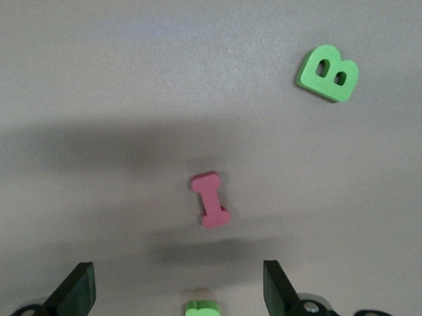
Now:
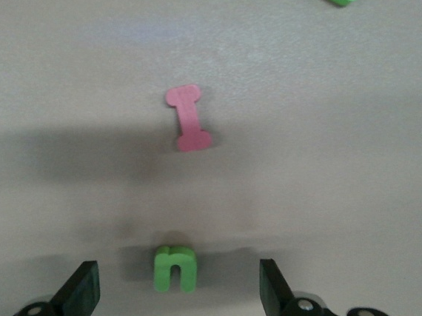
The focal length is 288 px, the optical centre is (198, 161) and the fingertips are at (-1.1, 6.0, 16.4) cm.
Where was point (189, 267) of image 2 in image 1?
out of view
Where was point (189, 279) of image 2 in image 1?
out of view
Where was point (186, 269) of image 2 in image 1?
out of view
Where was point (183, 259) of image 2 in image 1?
[209, 312]
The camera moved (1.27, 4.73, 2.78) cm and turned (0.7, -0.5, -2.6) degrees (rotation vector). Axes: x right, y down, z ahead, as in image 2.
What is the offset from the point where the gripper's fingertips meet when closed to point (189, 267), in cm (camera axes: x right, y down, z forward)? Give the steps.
Same point in image 1: out of view, so can't triangulate
Depth by eye: about 15.6 cm
Right of the camera = (x - centre x) * depth / focal length = (189 - 198) * 15.6 / 288 = -0.5 cm
Down from the camera = (y - centre y) * depth / focal length = (267 - 161) * 15.6 / 288 = 5.7 cm
From the fingertips = (right, down, depth) - fingertips = (-0.5, 5.7, 15.6) - (-1.1, 6.0, 16.4) = (0.6, -0.3, -0.8) cm
Between the fingers? yes
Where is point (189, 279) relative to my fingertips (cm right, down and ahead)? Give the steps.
Same point in image 1: out of view, so can't triangulate
Depth by eye: about 15.8 cm
Right of the camera = (x - centre x) * depth / focal length = (189 - 198) * 15.8 / 288 = -0.5 cm
Down from the camera = (y - centre y) * depth / focal length = (279 - 161) * 15.8 / 288 = 6.5 cm
From the fingertips = (right, down, depth) - fingertips = (-0.5, 6.5, 15.8) - (-1.1, 6.0, 16.4) = (0.6, 0.5, -0.6) cm
Between the fingers? yes
